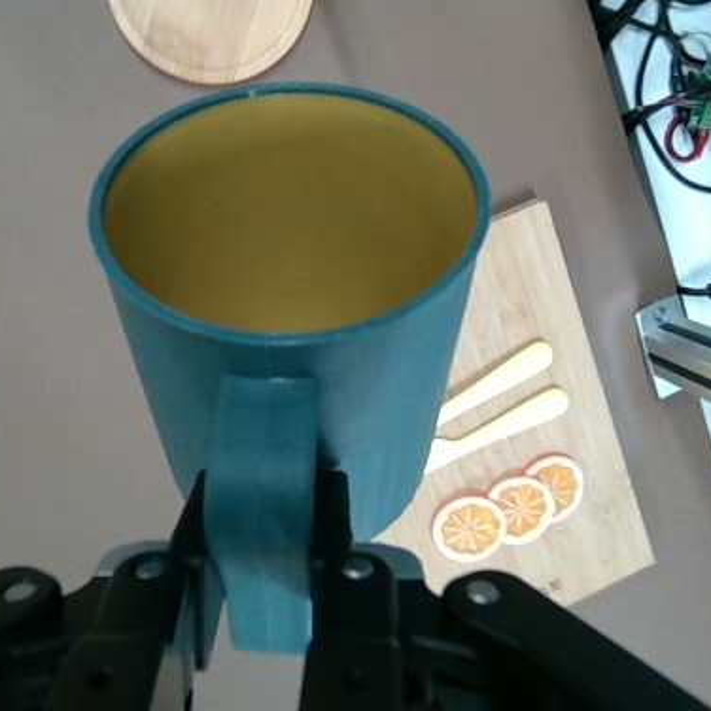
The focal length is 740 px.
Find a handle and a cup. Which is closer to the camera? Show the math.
Handle: pixel (265, 422), depth ~ 13.2 cm
Cup: pixel (286, 229), depth ~ 21.1 cm
Depths: 13.2 < 21.1
Answer: handle
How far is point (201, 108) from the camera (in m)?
0.180
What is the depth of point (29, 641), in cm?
10.5
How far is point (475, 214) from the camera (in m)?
0.158
